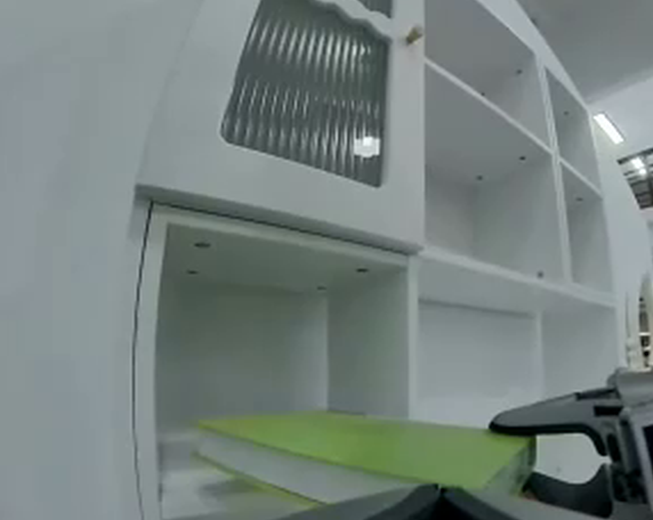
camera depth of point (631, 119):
409 cm.
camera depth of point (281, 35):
39 cm.
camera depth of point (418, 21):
50 cm.
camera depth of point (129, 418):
25 cm.
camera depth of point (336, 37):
42 cm.
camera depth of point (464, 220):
82 cm.
